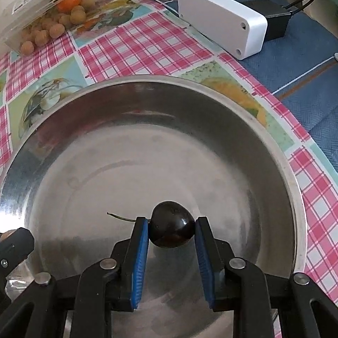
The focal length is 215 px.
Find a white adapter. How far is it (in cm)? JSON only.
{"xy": [222, 21], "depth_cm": 17.3}
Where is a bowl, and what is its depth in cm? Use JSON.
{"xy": [135, 82], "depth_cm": 15.5}
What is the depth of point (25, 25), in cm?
20.5
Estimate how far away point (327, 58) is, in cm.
18.2
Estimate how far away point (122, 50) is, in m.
0.217
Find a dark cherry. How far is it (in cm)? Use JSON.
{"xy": [172, 227], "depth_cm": 11.4}
